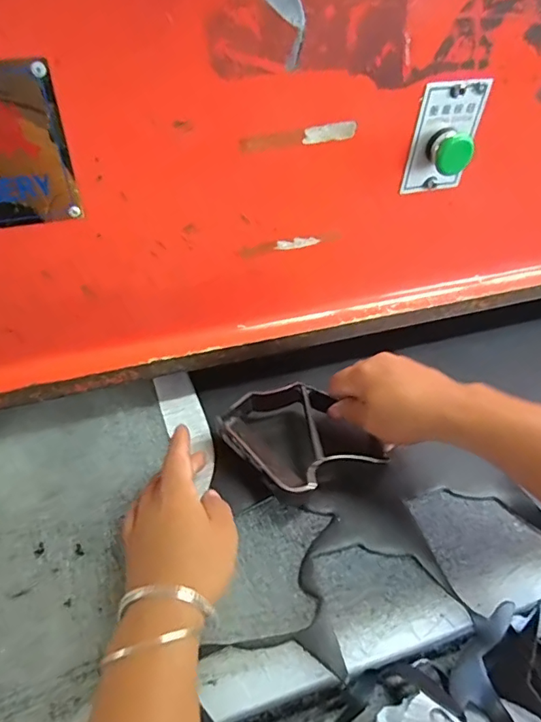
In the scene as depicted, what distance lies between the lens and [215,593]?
0.337 meters

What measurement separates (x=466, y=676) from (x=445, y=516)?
121mm

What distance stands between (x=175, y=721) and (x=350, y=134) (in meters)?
0.405

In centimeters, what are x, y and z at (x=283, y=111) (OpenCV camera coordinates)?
(0.9, -17.7, 35.9)

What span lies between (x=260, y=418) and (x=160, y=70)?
31.2 centimetres

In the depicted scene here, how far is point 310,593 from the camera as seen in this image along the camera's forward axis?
396 millimetres

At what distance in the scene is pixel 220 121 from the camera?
351 millimetres

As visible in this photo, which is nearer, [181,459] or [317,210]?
[181,459]

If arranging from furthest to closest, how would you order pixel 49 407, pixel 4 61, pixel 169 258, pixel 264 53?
pixel 49 407
pixel 169 258
pixel 264 53
pixel 4 61

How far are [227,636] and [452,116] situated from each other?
0.441 meters

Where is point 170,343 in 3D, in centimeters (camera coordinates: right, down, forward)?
(-9.2, -1.7, 46.4)

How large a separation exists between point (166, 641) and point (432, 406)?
0.803 feet

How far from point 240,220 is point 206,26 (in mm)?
142

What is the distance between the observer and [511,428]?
358mm

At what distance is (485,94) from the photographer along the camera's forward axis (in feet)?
1.318

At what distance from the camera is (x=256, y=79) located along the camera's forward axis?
1.101 ft

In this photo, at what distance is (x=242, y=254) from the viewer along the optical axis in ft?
1.456

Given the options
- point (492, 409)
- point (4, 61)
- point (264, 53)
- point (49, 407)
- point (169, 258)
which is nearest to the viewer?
point (4, 61)

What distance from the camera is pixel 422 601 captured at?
397mm

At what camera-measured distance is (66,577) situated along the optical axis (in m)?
0.391

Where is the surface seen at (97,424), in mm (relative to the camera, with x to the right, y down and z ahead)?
(-168, 61, 492)

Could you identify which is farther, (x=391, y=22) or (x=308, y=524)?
(x=308, y=524)

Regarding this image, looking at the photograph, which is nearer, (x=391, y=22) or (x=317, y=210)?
(x=391, y=22)
